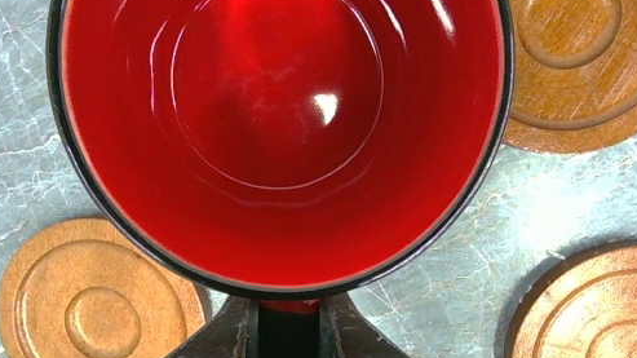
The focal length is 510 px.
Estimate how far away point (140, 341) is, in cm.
25.2
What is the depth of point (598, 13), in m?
0.203
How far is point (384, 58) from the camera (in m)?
0.138
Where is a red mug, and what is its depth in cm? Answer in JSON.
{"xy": [282, 82], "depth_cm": 14.5}
